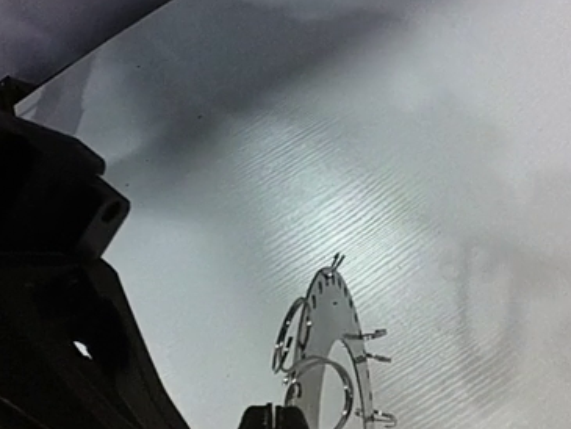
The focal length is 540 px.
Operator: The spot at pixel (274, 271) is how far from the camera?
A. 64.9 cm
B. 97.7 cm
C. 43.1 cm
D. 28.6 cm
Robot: C.
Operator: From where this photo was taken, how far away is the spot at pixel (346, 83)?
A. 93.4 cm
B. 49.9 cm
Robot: B.
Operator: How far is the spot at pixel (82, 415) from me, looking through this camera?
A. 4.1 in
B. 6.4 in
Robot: A.
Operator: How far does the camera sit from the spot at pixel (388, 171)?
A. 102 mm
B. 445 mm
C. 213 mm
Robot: B.
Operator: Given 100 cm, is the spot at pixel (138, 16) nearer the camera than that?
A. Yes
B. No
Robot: A.
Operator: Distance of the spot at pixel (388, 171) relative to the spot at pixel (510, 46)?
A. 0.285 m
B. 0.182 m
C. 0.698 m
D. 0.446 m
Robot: B.
